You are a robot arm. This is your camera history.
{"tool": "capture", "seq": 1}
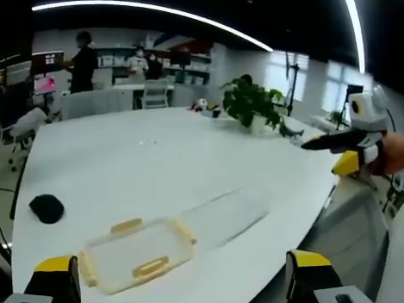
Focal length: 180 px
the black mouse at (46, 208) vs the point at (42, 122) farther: point at (42, 122)
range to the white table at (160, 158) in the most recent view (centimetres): 58.8
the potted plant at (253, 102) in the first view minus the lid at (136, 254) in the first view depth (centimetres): 65.8
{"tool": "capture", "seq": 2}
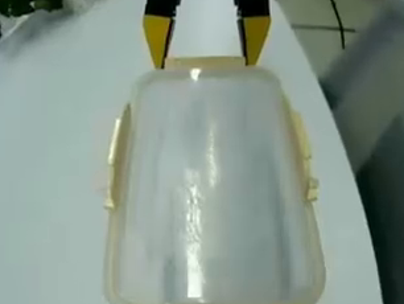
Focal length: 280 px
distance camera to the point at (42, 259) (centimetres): 25.9
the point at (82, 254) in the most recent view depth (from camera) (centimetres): 26.0
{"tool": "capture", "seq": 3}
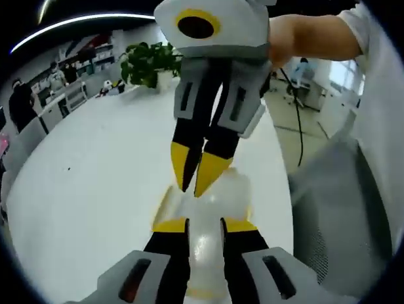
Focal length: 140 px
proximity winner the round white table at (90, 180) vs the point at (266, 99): round white table at (90, 180)
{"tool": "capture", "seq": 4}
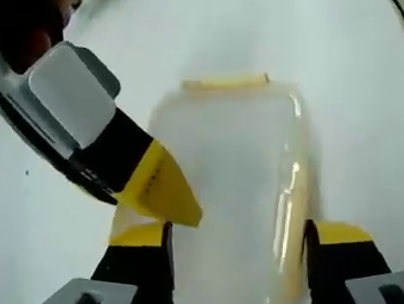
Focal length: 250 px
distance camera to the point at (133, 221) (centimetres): 23.7
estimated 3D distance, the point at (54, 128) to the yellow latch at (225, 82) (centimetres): 21.0
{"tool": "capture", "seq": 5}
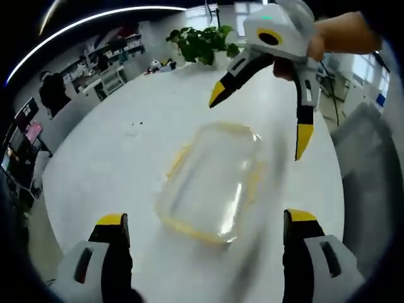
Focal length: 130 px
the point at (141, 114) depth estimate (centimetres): 43.1
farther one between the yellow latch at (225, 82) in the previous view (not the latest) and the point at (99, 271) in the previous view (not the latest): yellow latch at (225, 82) in the previous view (not the latest)
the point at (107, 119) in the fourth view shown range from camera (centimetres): 7.5
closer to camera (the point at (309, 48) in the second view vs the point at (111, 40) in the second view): point at (111, 40) in the second view
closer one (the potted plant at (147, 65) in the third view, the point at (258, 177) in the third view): point at (258, 177) in the third view
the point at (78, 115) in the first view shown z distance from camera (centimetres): 98.7
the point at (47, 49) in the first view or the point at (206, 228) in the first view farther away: point at (47, 49) in the first view
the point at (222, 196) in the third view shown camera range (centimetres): 25.0
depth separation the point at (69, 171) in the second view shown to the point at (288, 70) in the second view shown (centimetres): 7.3
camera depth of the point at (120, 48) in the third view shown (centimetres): 351.0
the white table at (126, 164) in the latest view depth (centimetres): 29.1
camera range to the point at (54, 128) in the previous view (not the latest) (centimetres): 6.6
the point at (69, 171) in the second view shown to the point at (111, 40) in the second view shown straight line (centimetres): 30.8
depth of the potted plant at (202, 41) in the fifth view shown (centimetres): 50.7
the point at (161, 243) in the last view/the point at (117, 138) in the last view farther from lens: point at (117, 138) in the last view
